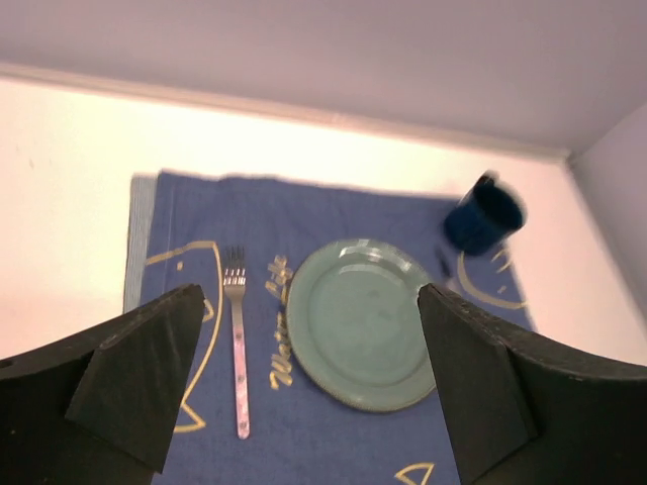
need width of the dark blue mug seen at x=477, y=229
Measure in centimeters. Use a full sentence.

For the dark blue mug seen at x=477, y=229, the width is 11.1 cm.

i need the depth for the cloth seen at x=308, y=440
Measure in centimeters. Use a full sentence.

The distance between the lens and the cloth seen at x=308, y=440 is 41.4 cm.

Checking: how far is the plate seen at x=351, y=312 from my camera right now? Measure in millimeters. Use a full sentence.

In camera coordinates, the plate seen at x=351, y=312 has a depth of 495 mm.

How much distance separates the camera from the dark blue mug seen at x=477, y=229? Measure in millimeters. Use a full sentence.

The range from the camera to the dark blue mug seen at x=477, y=229 is 562 mm.

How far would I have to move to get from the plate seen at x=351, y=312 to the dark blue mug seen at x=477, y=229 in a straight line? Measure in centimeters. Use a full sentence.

The 3D distance between the plate seen at x=351, y=312 and the dark blue mug seen at x=477, y=229 comes to 22.3 cm.

